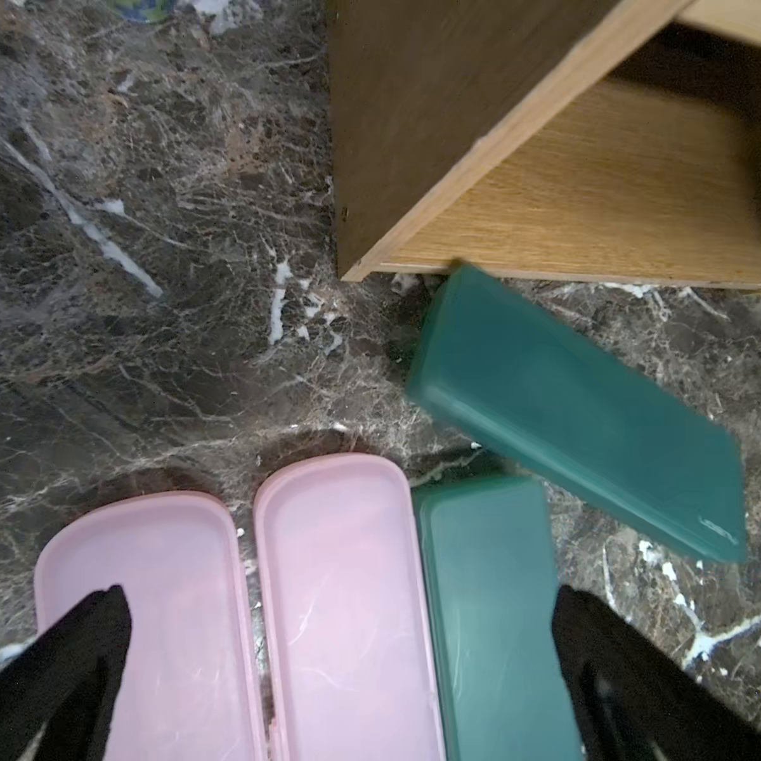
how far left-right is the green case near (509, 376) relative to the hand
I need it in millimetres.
71 millimetres right
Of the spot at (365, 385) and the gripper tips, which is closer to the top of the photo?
the spot at (365, 385)
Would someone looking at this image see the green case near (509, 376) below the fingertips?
no
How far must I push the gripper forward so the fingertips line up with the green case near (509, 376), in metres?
0.106 metres
